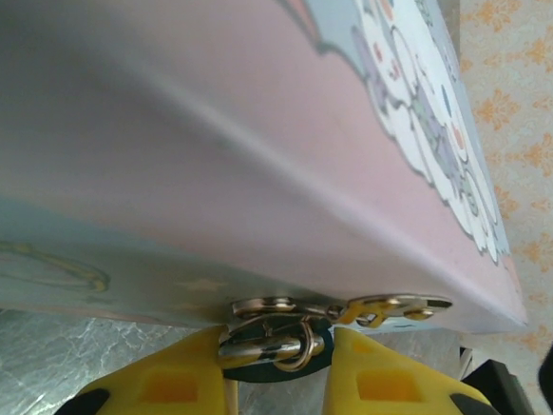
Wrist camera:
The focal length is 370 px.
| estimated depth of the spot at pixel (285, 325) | 3.0 inches |
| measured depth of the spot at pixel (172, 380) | 2.7 inches |
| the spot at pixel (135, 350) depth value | 5.2 inches |
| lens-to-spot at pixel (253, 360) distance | 2.8 inches |
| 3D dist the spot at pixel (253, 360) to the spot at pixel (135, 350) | 3.1 inches |
